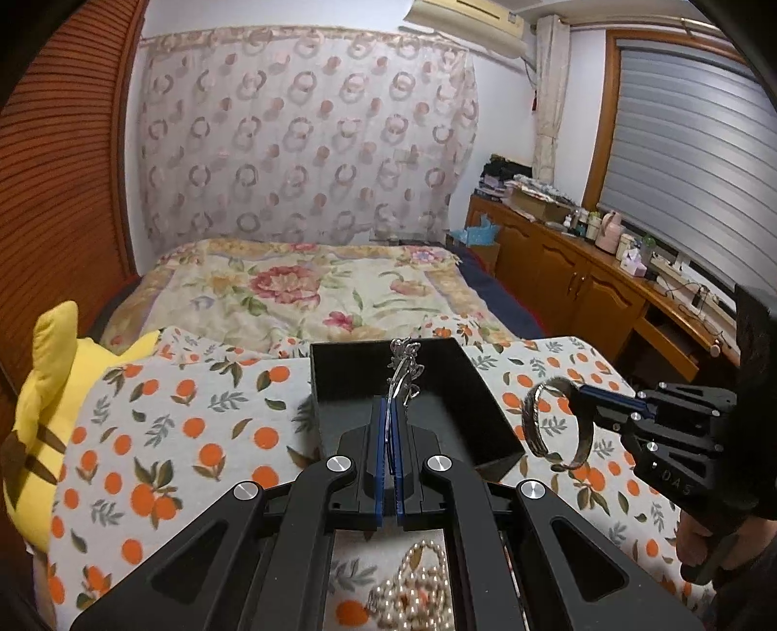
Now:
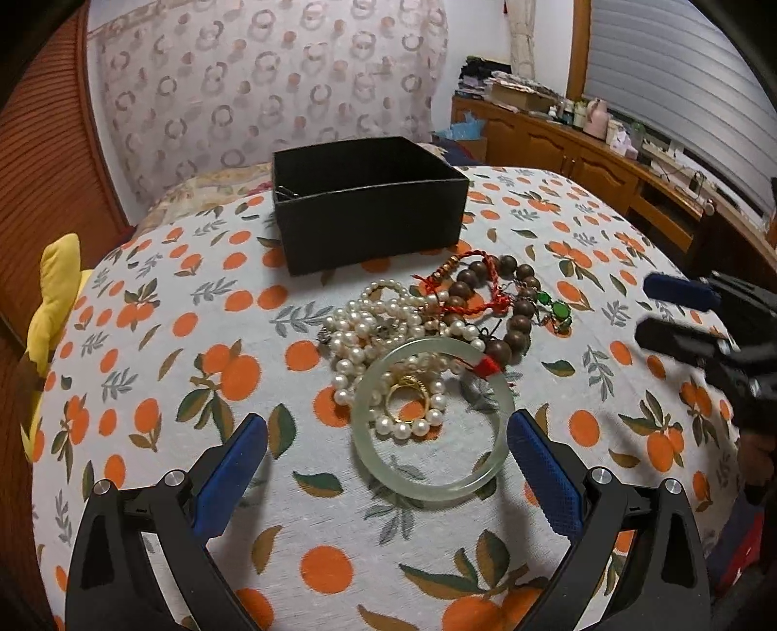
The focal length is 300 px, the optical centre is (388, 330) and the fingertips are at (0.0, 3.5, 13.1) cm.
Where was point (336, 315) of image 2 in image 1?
[384, 585]
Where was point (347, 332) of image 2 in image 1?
[395, 602]
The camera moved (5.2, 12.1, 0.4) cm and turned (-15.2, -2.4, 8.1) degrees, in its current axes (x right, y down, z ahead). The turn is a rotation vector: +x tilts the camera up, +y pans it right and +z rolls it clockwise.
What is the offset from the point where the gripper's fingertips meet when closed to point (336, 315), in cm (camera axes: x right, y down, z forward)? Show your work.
Match in image 1: (384, 585)
Lens distortion: too large to triangulate
Estimated depth ≈ 16.3 cm
Right of the camera = (x - centre x) × depth / focal length = (336 - 388) × 16.3 / 300 = -2.8 cm
Down from the camera = (y - centre y) × depth / focal length = (315 - 330) × 16.3 / 300 = -0.8 cm
From the fingertips = (right, down, depth) - fingertips = (-2.8, -0.8, 16.3) - (0.0, 3.5, 13.1) = (-2.8, -4.3, 3.2) cm
Between the fingers? no
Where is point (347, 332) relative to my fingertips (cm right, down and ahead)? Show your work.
Match in image 1: (395, 602)
Lens distortion: too large to triangulate
Estimated depth ≈ 14.4 cm
Right of the camera = (x - centre x) × depth / focal length = (347 - 388) × 14.4 / 300 = -2.0 cm
Down from the camera = (y - centre y) × depth / focal length = (332 - 330) × 14.4 / 300 = 0.1 cm
From the fingertips = (right, down, depth) - fingertips = (-2.0, 0.1, 14.4) - (0.0, 3.5, 13.1) = (-2.0, -3.4, 1.3) cm
Between the fingers? no
